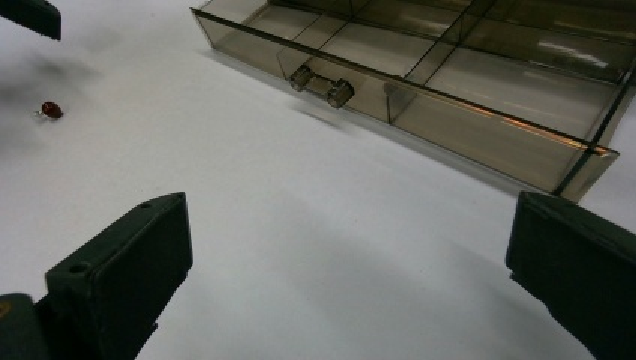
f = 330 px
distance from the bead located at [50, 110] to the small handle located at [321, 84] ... 7in
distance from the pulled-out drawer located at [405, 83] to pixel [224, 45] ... 5in
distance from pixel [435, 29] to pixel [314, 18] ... 3in
